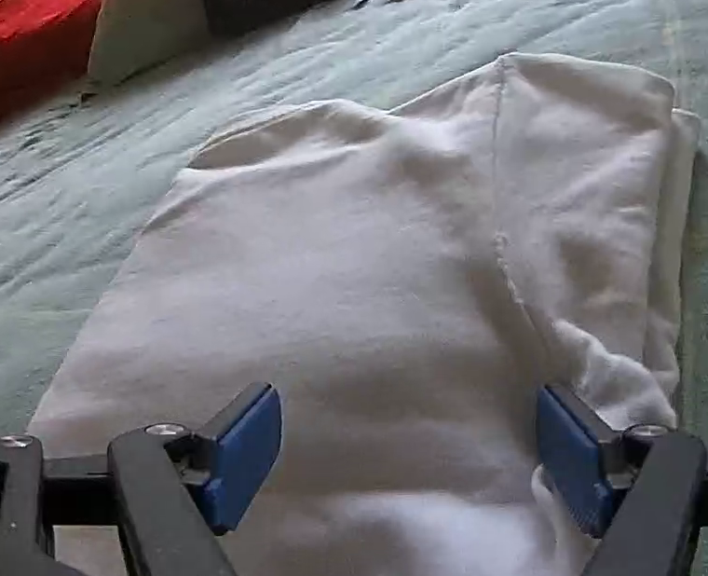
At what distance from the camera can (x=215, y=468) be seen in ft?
0.346

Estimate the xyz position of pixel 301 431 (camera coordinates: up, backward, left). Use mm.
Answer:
(-40, -190, 15)

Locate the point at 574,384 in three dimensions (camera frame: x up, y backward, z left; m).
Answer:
(-0.023, -0.156, -0.051)

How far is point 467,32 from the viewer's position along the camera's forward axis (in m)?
0.421

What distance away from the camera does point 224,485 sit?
0.106 m

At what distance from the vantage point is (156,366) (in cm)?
22.9

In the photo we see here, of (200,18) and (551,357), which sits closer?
(551,357)

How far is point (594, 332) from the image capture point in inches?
6.60

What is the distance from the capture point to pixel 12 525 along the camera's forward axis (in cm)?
6.7

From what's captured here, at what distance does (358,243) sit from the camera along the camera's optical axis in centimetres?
22.5

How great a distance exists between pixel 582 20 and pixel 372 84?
0.431 ft

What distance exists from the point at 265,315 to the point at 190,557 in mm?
158

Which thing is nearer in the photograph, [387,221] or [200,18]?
[387,221]

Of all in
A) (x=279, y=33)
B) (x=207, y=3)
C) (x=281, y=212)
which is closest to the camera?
(x=281, y=212)

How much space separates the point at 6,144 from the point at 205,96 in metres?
0.434

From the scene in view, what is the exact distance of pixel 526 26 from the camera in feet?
1.263

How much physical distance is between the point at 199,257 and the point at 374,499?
127 mm

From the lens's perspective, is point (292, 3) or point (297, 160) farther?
point (292, 3)

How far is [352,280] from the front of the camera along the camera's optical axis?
0.707 ft

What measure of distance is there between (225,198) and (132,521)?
217 mm

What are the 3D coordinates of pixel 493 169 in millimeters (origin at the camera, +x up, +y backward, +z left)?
(37, -213, -44)

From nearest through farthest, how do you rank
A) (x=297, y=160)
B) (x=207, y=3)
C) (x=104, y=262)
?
(x=297, y=160) < (x=104, y=262) < (x=207, y=3)

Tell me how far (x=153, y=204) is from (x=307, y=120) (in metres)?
0.143
